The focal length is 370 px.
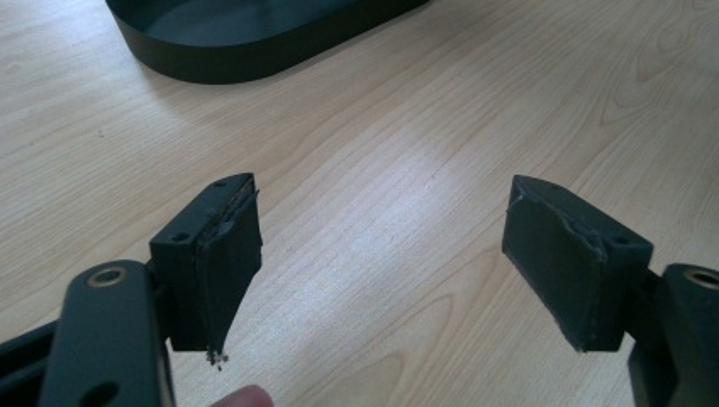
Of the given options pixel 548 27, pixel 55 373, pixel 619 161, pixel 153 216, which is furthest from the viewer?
pixel 548 27

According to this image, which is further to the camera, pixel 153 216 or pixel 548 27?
pixel 548 27

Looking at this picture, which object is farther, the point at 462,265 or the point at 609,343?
the point at 462,265

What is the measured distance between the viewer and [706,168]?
245 millimetres

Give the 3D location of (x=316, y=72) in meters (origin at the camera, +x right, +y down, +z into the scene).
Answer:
(-0.030, -0.094, 0.263)

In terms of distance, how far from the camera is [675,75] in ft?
0.980

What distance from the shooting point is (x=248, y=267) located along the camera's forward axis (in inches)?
3.83

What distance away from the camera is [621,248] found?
72 mm

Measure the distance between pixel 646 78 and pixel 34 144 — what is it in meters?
0.432

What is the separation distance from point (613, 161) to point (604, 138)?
2.1 centimetres

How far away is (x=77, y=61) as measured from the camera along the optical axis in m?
0.248

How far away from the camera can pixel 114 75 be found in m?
0.244

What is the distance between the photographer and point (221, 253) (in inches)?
3.13

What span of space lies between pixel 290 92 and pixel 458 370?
0.196m

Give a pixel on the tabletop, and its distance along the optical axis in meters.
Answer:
(407, 153), 0.229 meters

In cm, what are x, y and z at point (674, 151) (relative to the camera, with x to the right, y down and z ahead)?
(21.8, -3.5, 25.0)

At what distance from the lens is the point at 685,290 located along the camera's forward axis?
64 millimetres

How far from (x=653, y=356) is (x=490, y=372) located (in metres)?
0.109
